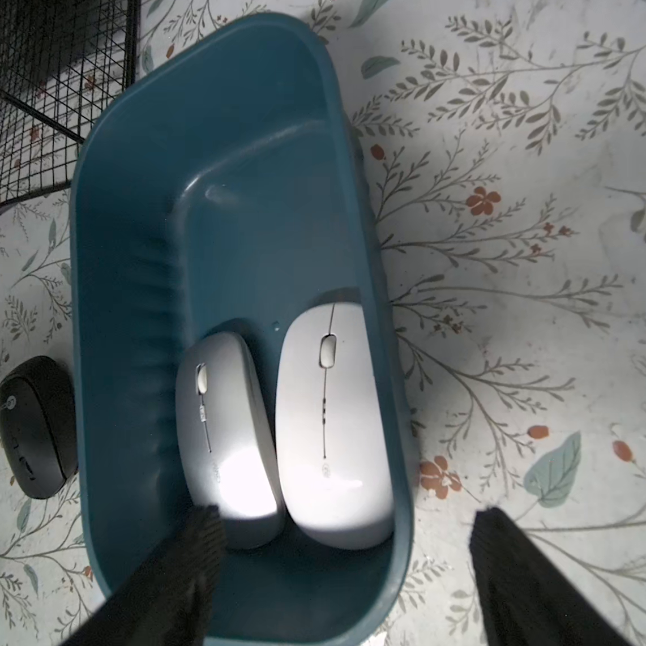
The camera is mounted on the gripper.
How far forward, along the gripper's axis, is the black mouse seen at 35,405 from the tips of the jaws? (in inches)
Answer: about 6.0 in
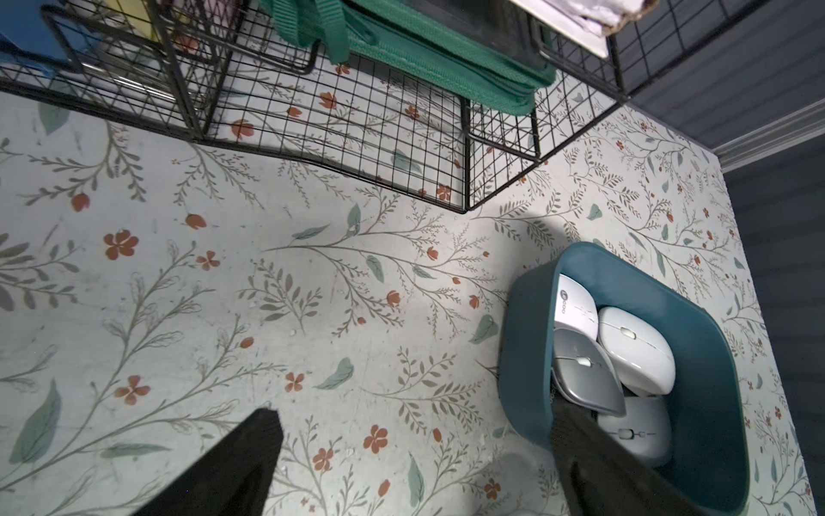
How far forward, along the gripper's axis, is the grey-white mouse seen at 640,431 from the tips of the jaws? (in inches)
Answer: about 4.2 in
